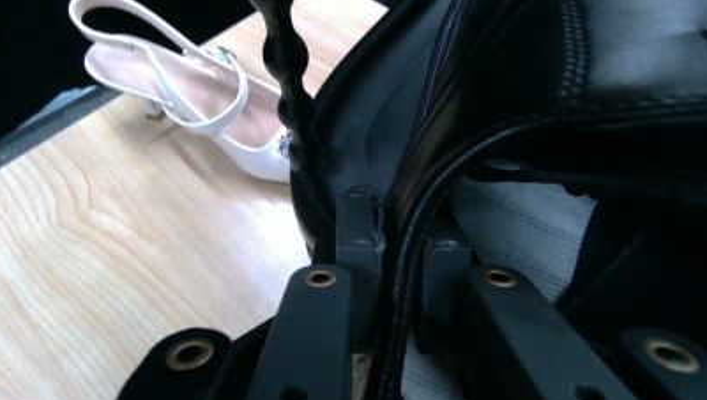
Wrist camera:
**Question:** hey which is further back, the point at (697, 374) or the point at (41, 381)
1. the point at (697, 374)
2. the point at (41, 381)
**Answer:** 2

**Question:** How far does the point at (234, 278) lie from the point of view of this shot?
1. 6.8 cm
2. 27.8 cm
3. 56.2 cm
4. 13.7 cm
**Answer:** 2

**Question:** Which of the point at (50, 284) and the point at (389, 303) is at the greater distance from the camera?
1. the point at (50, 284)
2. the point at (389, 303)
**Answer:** 1

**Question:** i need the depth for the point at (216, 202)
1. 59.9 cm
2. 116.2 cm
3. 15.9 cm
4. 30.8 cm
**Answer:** 4

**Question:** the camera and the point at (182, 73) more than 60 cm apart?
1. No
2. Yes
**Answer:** 1

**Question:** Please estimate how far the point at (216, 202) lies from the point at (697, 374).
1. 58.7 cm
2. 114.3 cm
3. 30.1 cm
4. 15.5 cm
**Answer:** 3

